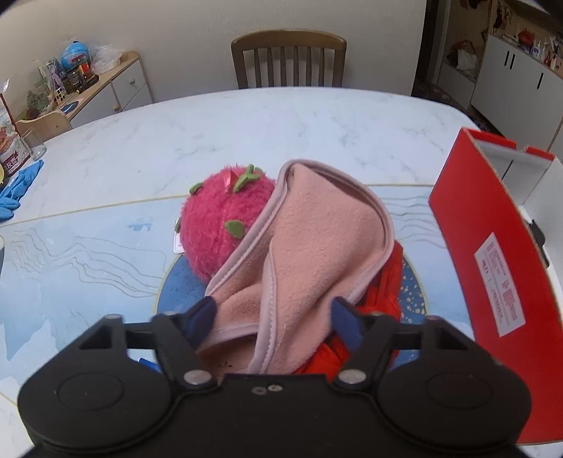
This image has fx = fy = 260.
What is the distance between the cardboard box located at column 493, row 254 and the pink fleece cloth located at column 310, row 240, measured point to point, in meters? Approximately 0.150m.
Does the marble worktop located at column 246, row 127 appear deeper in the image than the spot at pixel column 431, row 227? yes
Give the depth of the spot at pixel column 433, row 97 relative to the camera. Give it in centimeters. Estimated at 198.6cm.
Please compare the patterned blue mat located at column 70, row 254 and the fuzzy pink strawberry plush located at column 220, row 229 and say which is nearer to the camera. The fuzzy pink strawberry plush is closer.
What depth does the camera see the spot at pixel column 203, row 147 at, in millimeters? 354mm from the camera.
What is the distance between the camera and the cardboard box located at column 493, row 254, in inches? Roughly 6.0in from the viewpoint.
